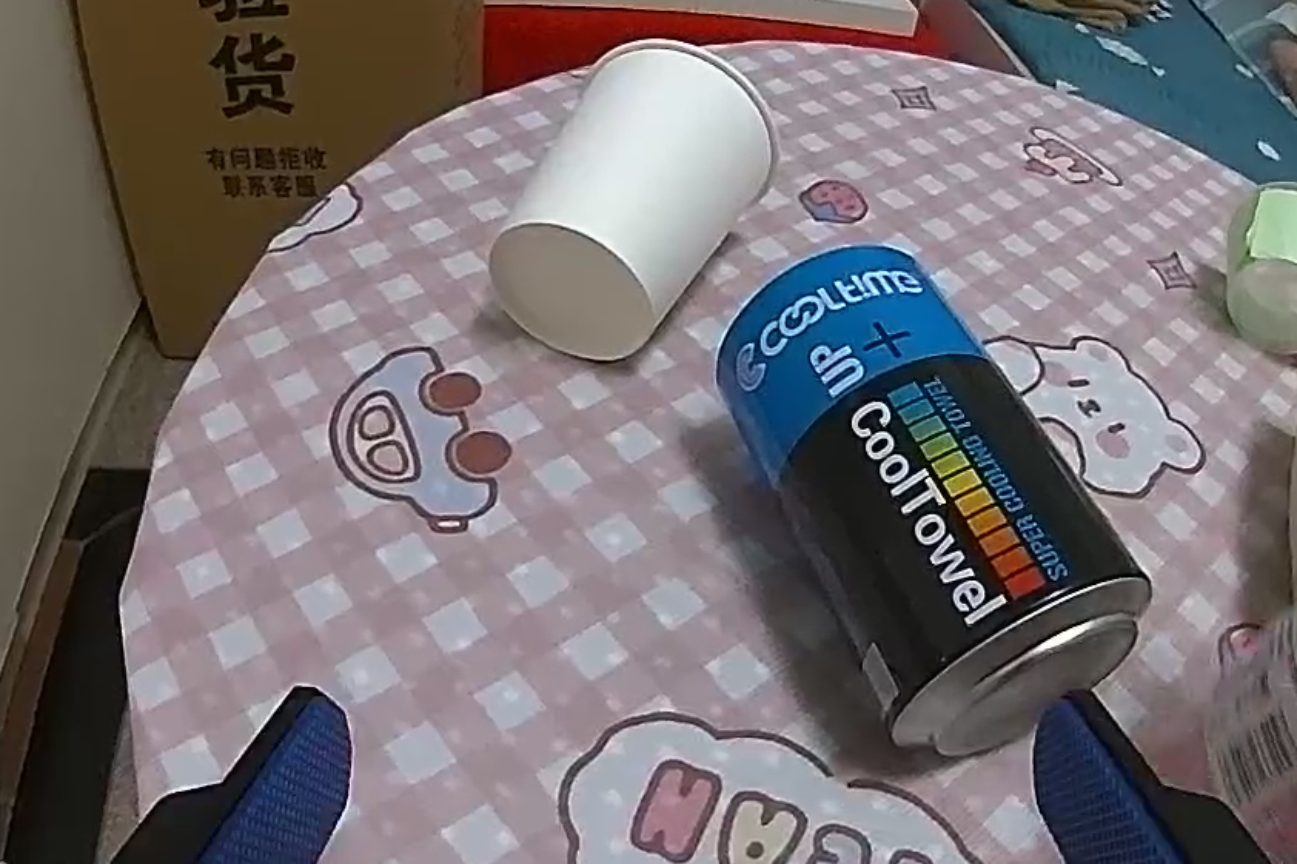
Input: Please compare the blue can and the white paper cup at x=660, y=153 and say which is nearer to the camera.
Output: Looks like the blue can.
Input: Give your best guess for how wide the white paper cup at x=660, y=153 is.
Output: Somewhere near 5.6 cm.
